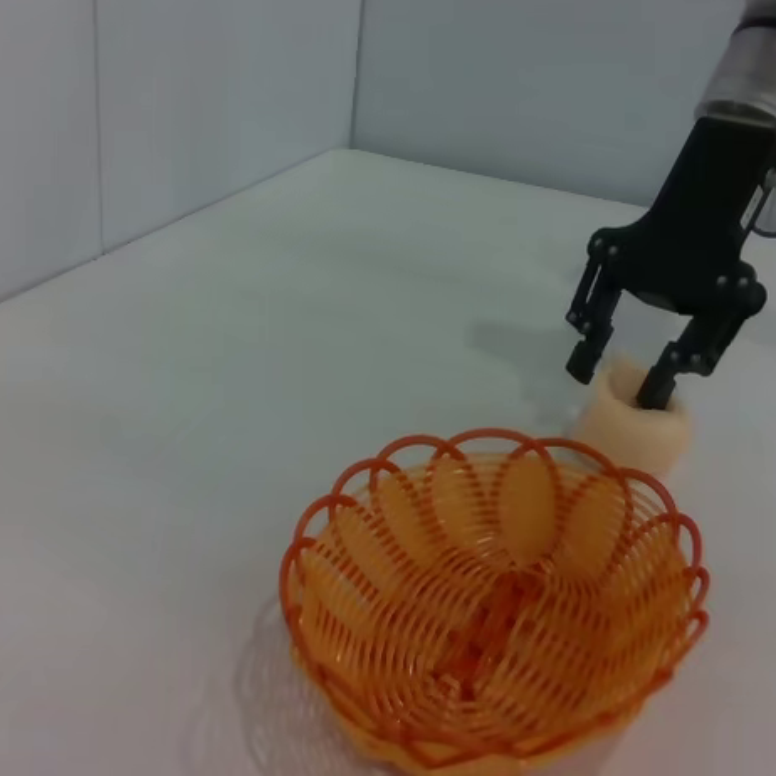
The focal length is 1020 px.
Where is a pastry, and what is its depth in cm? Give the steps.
Location: (637, 432)
Edges: (591, 395), (688, 446)
Apparent size = √((688 - 591)² + (446 - 395)²) = 110 px
True size ≈ 4.6 cm
Distance = focal length · true size / apparent size = 1020 · 4.6 / 110 = 42.7 cm
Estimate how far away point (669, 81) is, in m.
0.825
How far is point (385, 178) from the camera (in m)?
0.854
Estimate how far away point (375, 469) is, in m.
0.362
